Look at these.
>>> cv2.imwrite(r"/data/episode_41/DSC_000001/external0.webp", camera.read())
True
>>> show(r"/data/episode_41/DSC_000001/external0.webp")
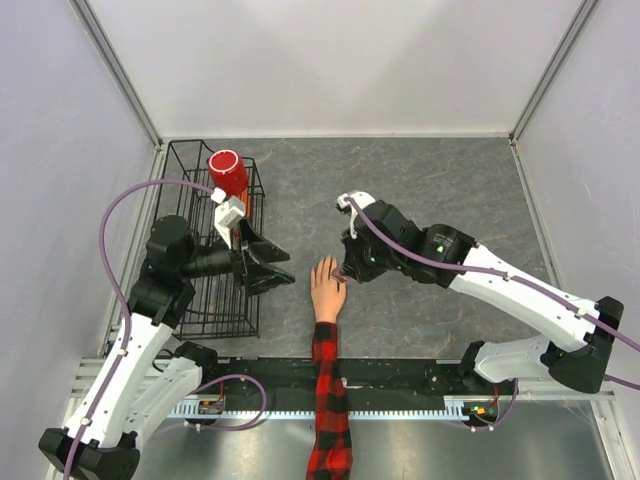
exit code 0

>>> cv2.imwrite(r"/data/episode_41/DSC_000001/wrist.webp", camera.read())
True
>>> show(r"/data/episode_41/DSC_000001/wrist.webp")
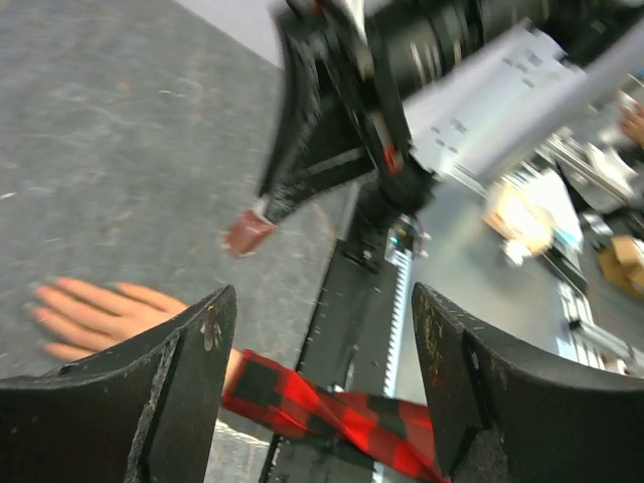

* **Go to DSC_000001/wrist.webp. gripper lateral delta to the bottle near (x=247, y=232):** left: 5 centimeters
